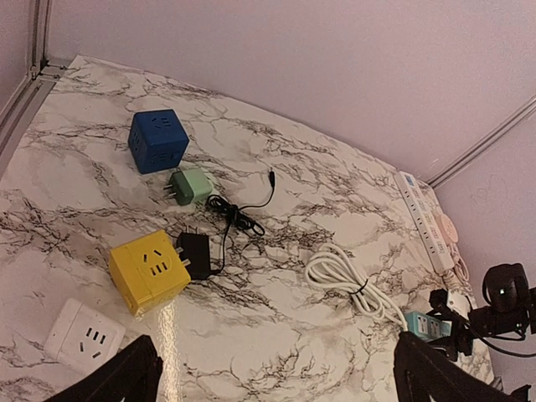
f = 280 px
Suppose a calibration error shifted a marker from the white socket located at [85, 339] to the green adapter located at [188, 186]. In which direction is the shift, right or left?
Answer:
Right.
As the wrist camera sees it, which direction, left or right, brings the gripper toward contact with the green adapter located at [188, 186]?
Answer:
Left.
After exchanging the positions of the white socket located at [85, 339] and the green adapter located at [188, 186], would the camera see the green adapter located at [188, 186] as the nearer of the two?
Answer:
Yes.
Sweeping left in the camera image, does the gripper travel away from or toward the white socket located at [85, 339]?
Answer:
Toward.
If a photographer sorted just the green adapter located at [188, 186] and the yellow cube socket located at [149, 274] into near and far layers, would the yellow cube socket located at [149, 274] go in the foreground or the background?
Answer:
The foreground.
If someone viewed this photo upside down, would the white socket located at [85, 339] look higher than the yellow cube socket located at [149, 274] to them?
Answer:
Yes.
